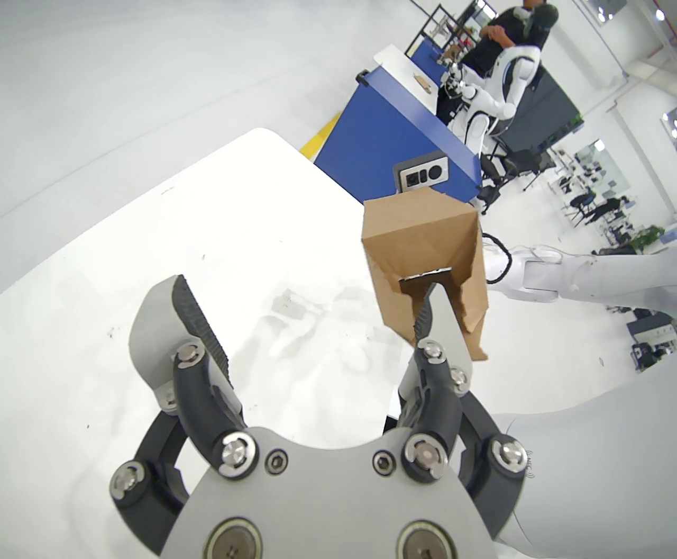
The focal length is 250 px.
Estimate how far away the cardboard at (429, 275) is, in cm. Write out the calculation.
Real size ≈ 7.9 cm
Edges: (373, 281), (484, 270)
Apparent size = √((484 − 373)² + (281 − 270)²) = 112 px
Depth = focal length × real size / apparent size = 250 × 7.9 / 112 = 17.6 cm
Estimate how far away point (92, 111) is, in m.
1.174
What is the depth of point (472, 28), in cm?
320.8
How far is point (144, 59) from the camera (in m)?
1.481
